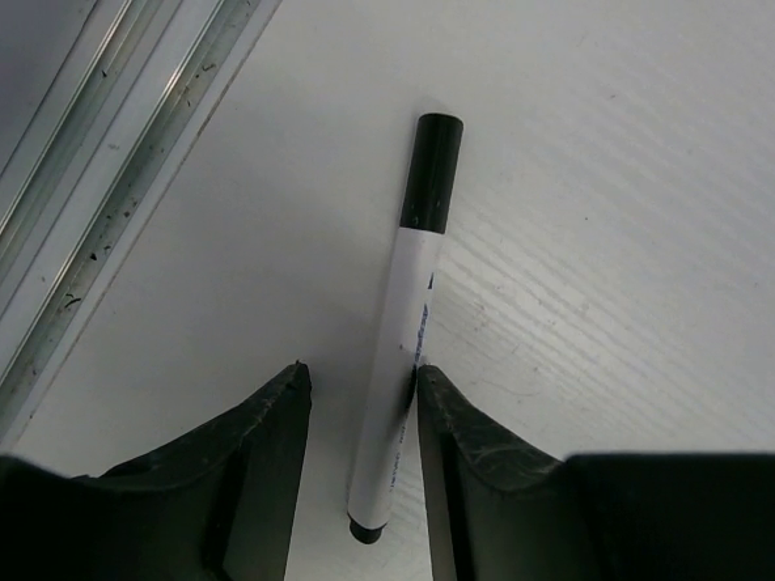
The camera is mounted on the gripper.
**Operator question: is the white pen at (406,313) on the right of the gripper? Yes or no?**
yes

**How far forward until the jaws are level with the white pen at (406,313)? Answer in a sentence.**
Depth-wise, along the approach, the white pen at (406,313) lies in front of the fingers by 1.2 centimeters.

